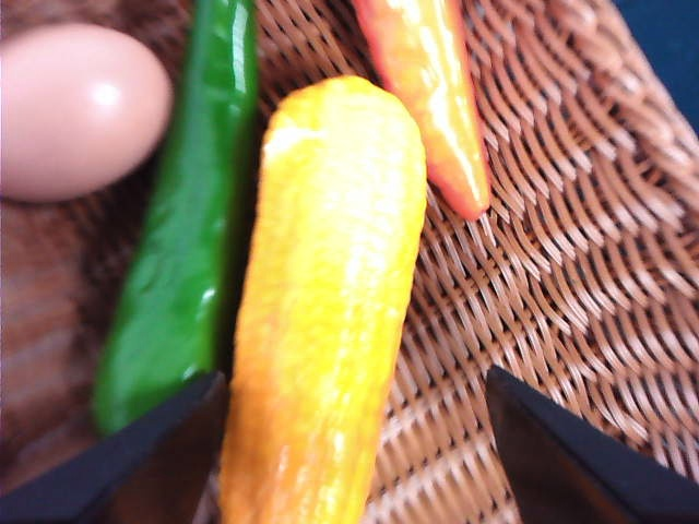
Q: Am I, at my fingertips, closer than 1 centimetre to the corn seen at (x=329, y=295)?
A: No.
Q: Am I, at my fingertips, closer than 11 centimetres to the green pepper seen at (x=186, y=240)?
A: Yes.
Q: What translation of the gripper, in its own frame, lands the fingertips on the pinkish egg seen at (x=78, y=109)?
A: 7.7 centimetres to the left, 6.2 centimetres up and 3.7 centimetres forward.
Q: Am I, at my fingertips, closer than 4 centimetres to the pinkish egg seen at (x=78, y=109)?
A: No.
